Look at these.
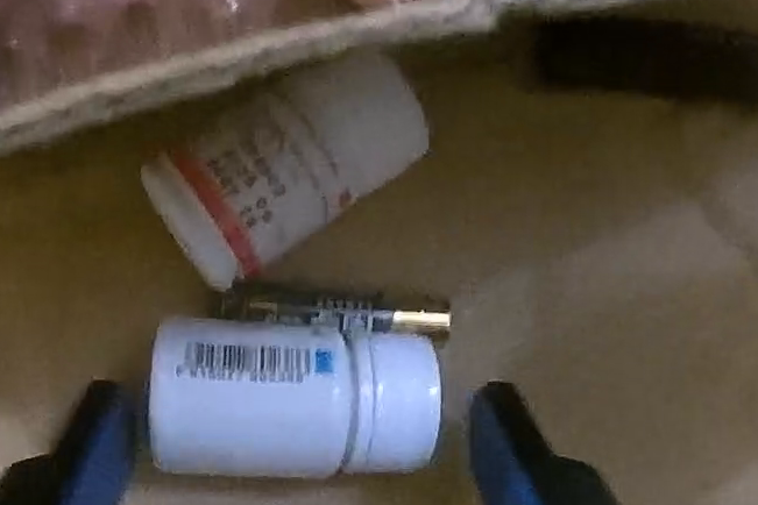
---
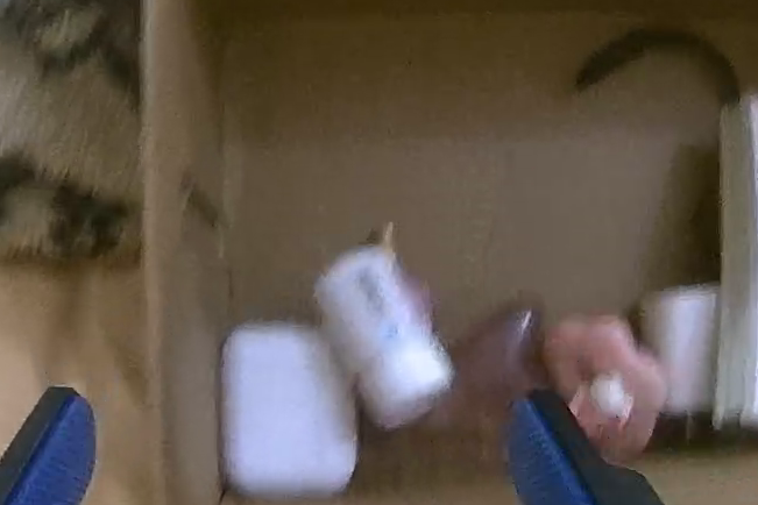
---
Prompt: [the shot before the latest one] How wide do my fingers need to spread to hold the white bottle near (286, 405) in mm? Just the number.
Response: 26

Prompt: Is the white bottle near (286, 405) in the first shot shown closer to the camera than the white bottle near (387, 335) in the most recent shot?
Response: yes

